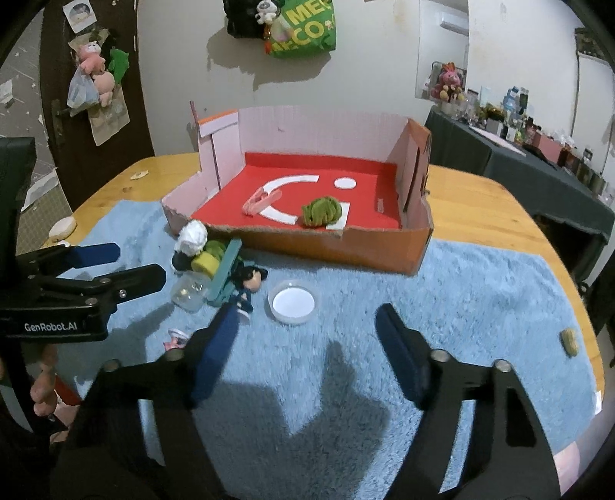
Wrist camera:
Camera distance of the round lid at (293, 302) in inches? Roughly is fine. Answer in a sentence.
By my estimate, the round lid at (293, 302) is 7 inches from the camera.
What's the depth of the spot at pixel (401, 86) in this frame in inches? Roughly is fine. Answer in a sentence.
The image puts the spot at pixel (401, 86) at a depth of 38 inches.
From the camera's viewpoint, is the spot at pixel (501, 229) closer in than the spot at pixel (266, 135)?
yes
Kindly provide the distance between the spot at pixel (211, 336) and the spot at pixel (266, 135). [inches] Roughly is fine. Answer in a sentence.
Measured point to point, the spot at pixel (211, 336) and the spot at pixel (266, 135) are 14 inches apart.
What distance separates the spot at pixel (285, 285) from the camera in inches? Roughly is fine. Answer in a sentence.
The z-distance from the camera to the spot at pixel (285, 285) is 8 inches.
